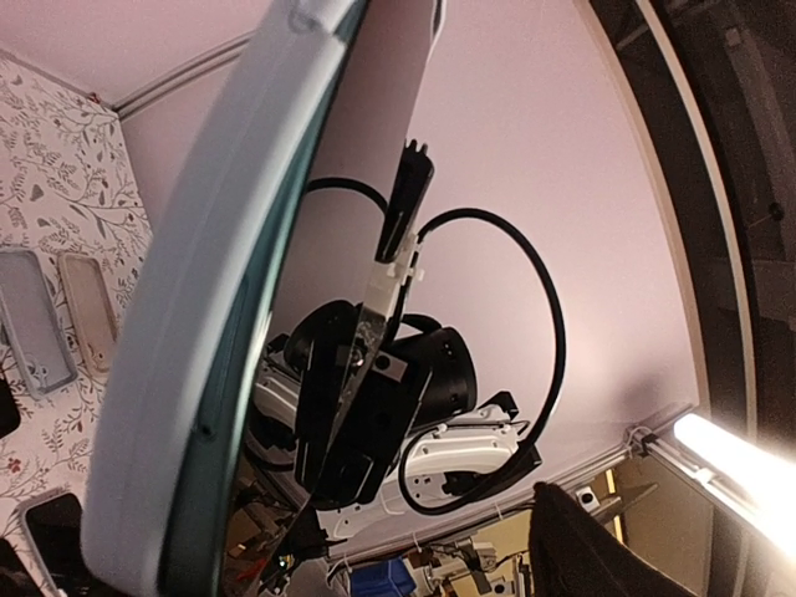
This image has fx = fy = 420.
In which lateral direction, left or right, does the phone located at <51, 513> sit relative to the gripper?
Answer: Left.
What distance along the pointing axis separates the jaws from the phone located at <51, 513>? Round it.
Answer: About 8 centimetres.
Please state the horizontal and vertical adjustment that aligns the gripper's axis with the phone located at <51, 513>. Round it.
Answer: Left: 29 centimetres, then down: 19 centimetres.
